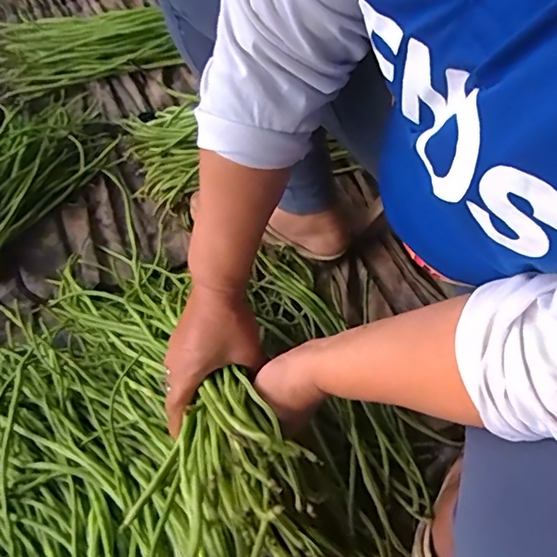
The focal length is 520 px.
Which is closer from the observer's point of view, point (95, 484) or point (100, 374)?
point (95, 484)

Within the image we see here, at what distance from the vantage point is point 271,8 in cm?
34.5

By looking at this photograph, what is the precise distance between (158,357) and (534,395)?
473 millimetres

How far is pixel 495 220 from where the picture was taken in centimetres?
24.3

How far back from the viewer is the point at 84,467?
1.909ft

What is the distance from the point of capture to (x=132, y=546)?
1.791 feet

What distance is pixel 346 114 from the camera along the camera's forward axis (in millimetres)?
507

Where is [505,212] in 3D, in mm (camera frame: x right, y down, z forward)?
(104, -30, 231)

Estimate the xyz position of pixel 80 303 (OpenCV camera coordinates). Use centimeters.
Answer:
(-27.4, 3.5, 74.3)

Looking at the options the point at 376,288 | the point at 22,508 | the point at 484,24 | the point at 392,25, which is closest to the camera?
the point at 484,24

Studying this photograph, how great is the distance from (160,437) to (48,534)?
14.9 centimetres

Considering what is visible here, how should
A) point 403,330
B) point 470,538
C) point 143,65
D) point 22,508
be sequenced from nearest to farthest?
point 470,538 < point 403,330 < point 22,508 < point 143,65

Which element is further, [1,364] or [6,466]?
[1,364]

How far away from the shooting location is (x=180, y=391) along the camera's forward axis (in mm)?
478

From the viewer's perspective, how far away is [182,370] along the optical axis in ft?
1.592

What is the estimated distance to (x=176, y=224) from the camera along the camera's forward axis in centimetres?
82.9

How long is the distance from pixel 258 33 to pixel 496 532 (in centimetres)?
35.9

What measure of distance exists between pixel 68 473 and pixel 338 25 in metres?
0.524

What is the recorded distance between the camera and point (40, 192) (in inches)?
33.06

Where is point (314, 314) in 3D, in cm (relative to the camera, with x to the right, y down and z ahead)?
(5.2, 5.0, 72.0)

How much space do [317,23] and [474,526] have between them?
340 millimetres

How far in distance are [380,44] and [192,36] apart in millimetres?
299
